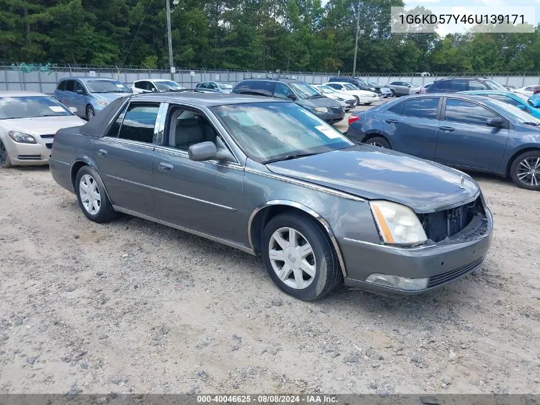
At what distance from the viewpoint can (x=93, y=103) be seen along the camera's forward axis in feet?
49.0

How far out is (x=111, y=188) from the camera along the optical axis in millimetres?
5275

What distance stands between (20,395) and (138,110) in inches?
126

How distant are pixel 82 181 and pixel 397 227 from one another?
406cm

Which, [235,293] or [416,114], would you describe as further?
[416,114]

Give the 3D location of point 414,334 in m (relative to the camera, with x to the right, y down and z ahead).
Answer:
(1.05, 0.96, 3.35)

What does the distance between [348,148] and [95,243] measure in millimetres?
2939

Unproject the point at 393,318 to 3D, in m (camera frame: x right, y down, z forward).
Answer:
(0.95, 0.90, 3.56)

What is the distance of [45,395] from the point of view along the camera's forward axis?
2.75 metres

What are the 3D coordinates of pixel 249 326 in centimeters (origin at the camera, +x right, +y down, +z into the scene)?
(-15, 93, 347)

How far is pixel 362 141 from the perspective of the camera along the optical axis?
29.9 feet

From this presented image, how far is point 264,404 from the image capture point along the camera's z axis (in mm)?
2678

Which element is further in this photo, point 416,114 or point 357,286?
point 416,114

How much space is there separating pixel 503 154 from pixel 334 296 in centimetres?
518

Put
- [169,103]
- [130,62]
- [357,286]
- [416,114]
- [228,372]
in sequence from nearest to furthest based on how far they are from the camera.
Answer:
[228,372] < [357,286] < [169,103] < [416,114] < [130,62]

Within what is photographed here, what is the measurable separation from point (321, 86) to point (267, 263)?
2556 cm

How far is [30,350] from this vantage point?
10.4 feet

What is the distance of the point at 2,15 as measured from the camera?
38.1 metres

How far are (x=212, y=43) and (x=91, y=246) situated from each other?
6054 centimetres

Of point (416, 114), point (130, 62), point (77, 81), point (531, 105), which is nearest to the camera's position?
point (416, 114)

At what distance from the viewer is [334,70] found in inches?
3147

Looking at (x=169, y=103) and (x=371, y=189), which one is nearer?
(x=371, y=189)

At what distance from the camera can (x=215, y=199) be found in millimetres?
4164
